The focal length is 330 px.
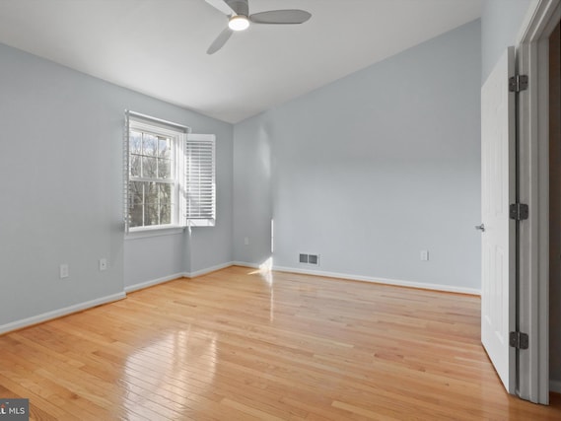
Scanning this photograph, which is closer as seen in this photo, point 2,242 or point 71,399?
point 71,399

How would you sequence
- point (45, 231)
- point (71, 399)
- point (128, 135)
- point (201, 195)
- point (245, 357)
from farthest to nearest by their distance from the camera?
point (201, 195), point (128, 135), point (45, 231), point (245, 357), point (71, 399)

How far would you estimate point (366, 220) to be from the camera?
4477mm

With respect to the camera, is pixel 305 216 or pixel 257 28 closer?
pixel 257 28

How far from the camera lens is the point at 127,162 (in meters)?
3.74

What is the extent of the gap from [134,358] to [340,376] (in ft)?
4.68

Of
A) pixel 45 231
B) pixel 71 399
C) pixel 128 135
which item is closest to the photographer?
pixel 71 399

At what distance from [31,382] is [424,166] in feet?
14.1

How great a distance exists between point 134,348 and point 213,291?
1591 millimetres

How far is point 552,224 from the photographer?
190 centimetres

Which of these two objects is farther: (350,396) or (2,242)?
(2,242)

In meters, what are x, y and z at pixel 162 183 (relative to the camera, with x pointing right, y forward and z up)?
(-1.61, 4.42, 0.36)

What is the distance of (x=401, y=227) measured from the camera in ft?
14.0

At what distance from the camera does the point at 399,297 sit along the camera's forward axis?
3793mm

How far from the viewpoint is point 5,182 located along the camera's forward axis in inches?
108

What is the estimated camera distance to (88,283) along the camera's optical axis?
134 inches

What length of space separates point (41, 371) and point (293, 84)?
13.3 ft

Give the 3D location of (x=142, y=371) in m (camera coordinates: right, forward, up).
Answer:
(-0.90, 2.12, -1.05)

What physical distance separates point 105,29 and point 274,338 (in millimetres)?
2938

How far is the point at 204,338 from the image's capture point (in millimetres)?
2630

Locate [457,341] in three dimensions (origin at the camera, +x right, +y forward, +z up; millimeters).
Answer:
(1399, 2599, -1035)

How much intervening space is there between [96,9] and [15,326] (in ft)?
8.93

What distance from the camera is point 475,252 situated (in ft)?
12.7
